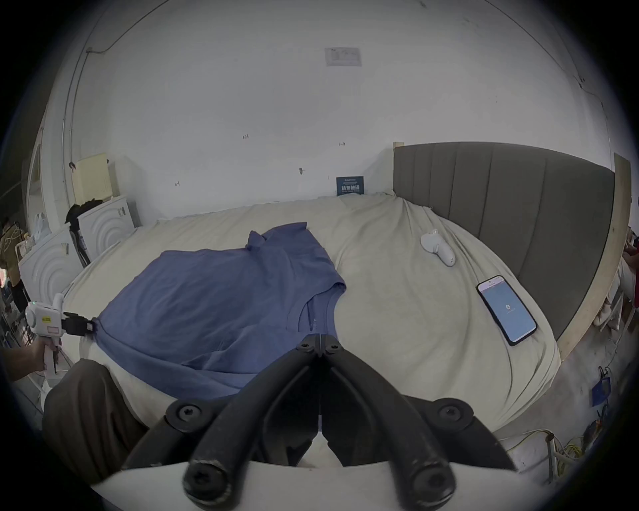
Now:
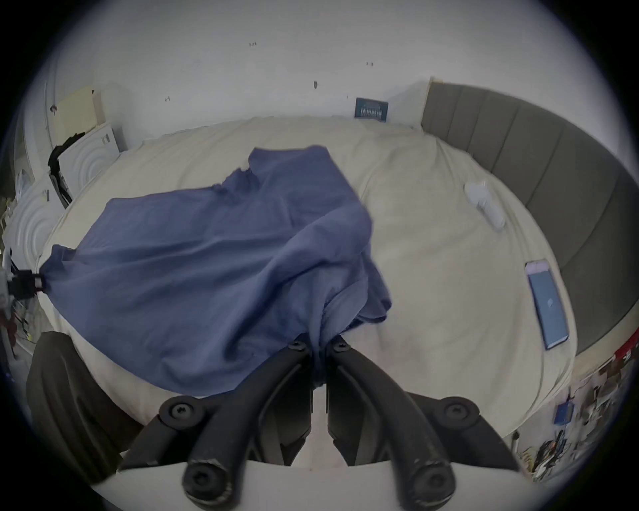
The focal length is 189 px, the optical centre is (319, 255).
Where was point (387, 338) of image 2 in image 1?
[356, 350]
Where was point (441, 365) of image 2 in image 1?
[398, 364]
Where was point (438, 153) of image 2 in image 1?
[403, 214]
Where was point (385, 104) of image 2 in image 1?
[361, 177]
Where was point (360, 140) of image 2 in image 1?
[339, 220]
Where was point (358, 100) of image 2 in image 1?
[338, 179]
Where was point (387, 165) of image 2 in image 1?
[358, 239]
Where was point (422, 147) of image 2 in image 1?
[389, 214]
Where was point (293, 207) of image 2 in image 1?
[292, 281]
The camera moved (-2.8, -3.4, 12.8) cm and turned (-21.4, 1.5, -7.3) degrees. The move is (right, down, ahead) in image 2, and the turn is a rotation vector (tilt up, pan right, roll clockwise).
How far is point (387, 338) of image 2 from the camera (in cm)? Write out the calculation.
Match in image 1: (356, 350)
Lens distortion: too large to triangulate
Depth ≈ 15.7 cm
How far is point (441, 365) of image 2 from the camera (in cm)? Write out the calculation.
Match in image 1: (398, 364)
Lens distortion: too large to triangulate
Depth ≈ 13.5 cm
